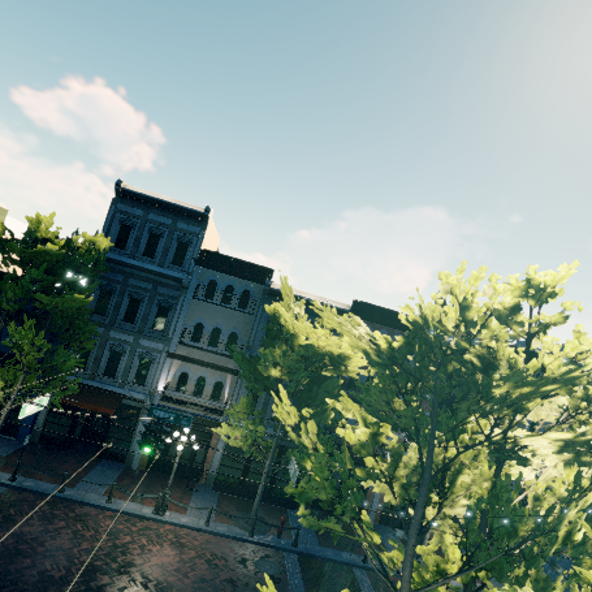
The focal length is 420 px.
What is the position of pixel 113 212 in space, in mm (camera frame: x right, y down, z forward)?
(-10010, -4564, 22899)

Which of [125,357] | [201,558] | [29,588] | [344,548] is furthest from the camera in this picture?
[125,357]

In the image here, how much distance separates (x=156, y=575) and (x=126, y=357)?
11.3 m

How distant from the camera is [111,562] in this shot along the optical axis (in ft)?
47.6

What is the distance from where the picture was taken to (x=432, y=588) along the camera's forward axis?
6313mm

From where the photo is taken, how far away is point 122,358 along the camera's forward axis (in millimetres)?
22690

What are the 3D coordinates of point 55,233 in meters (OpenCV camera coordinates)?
(-10.70, -2.77, 18.57)

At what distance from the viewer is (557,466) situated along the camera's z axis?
7.57 meters

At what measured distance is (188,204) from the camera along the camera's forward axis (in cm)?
2345

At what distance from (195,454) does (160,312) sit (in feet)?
26.1

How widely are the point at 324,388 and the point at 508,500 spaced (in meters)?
14.8

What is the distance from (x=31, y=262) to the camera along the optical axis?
19922mm

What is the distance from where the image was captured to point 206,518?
19013 millimetres

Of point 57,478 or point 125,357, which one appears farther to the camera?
point 125,357

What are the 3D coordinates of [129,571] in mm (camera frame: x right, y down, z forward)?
(-5625, 9321, 14312)

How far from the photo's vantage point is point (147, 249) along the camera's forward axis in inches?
913

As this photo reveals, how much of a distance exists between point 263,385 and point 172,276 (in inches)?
315

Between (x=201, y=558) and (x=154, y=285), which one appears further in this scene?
(x=154, y=285)

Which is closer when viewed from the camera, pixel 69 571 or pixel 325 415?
pixel 69 571

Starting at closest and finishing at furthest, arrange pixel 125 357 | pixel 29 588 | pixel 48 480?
pixel 29 588, pixel 48 480, pixel 125 357

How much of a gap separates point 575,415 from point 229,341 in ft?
61.0

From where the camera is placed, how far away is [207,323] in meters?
23.4

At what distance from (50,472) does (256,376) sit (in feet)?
31.2
